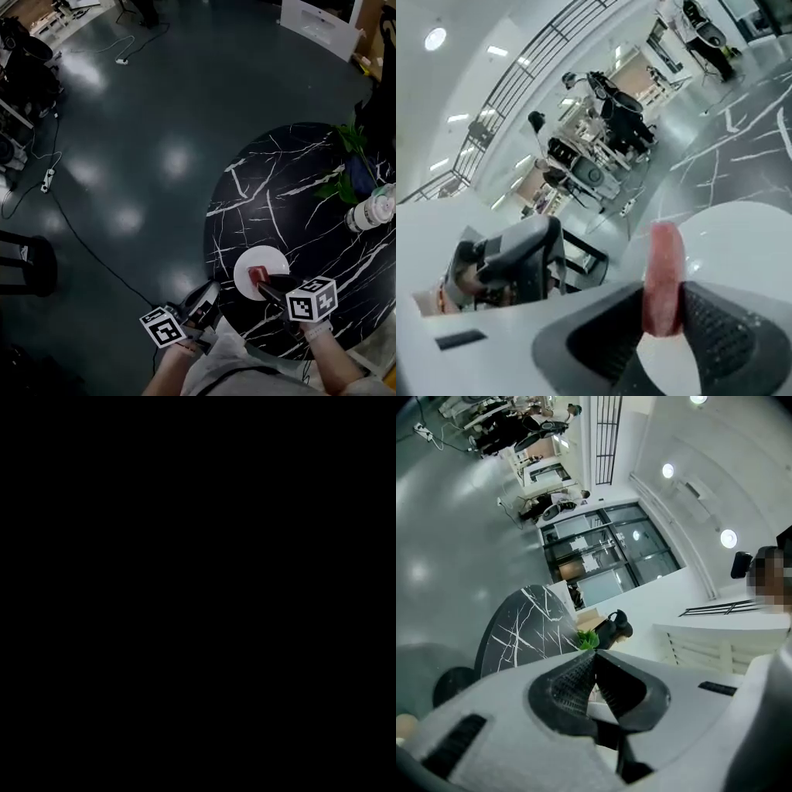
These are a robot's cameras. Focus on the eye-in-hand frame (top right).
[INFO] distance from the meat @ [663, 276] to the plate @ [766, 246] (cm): 8
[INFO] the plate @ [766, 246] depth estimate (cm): 9
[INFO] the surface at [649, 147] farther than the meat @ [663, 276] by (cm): 272
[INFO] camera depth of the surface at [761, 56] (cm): 167
